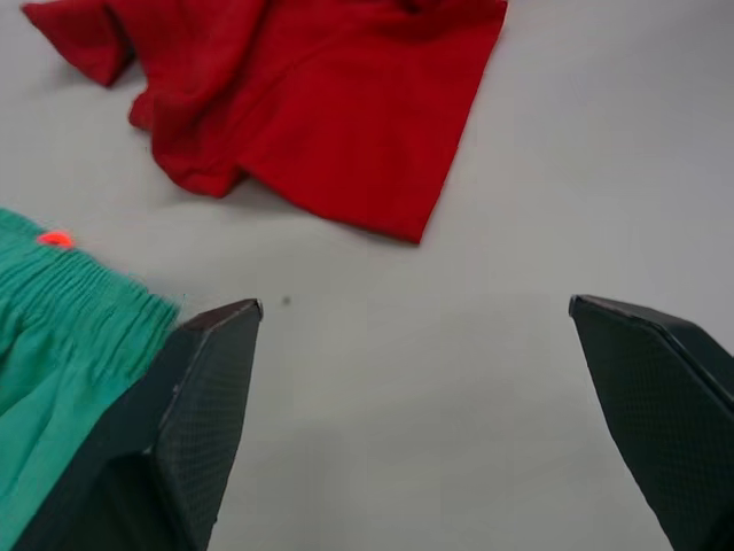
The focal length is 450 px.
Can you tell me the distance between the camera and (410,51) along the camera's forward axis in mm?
213

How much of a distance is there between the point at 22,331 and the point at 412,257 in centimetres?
12.7

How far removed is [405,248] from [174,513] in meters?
0.114

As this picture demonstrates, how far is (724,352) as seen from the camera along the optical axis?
6.6cm

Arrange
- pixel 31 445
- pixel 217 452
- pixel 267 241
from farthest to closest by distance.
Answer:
pixel 267 241, pixel 31 445, pixel 217 452

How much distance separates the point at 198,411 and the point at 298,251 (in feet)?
0.353

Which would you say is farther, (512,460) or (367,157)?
(367,157)

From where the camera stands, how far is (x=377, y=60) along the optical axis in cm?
21.0

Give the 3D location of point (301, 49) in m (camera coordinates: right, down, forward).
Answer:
(-0.032, -0.109, 0.218)

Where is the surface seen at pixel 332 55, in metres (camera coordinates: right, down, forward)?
(-0.017, -0.104, 0.213)

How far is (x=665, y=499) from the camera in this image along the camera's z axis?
0.225 ft

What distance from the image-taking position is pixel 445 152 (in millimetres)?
176

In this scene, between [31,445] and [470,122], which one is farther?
[470,122]

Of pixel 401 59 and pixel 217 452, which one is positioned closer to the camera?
pixel 217 452

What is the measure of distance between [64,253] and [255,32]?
0.454 feet

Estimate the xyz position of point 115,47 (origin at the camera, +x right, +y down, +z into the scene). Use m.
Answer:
(-0.147, -0.132, 0.260)

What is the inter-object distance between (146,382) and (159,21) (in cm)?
24.6

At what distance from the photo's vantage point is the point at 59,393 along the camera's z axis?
0.434ft

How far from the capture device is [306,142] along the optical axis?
18.8 centimetres

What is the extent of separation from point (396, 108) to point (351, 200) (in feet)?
0.170

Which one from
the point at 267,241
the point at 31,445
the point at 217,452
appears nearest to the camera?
the point at 217,452

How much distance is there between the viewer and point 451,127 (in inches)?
7.16

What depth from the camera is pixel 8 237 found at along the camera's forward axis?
188 millimetres
